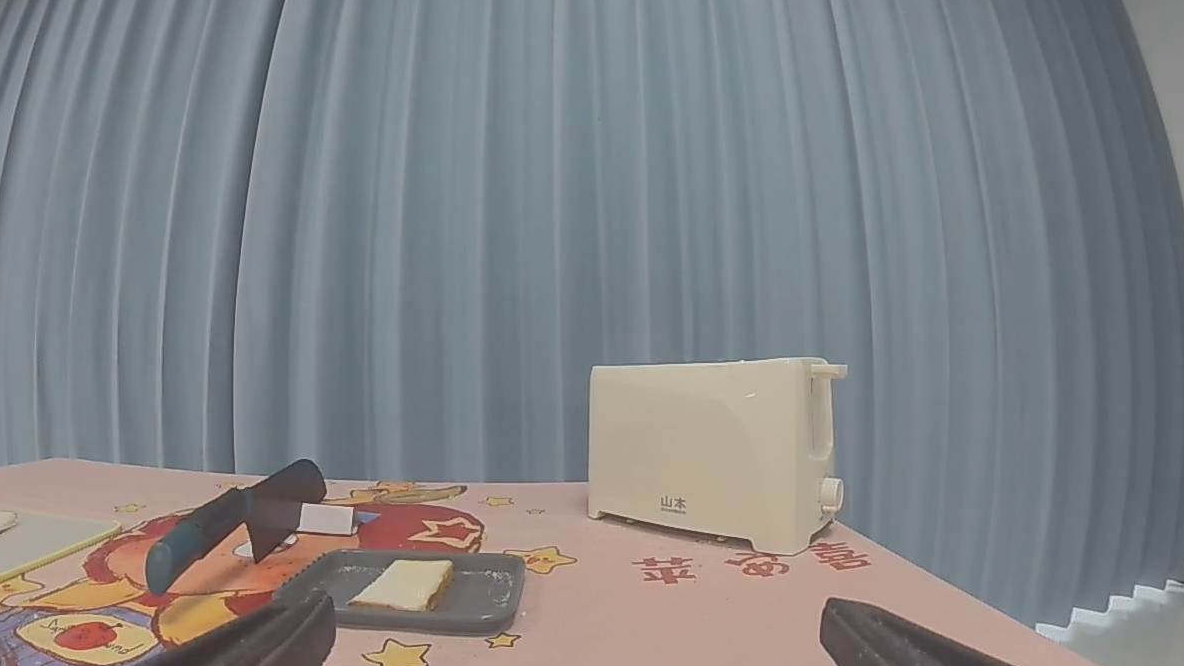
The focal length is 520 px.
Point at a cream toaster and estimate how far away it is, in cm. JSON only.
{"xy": [725, 447], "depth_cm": 42.6}
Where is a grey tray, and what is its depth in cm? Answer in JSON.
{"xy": [492, 591], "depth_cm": 33.7}
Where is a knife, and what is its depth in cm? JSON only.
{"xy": [272, 506], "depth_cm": 39.5}
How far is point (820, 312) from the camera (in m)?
1.23
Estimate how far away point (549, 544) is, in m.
0.45
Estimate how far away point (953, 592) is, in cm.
28.6
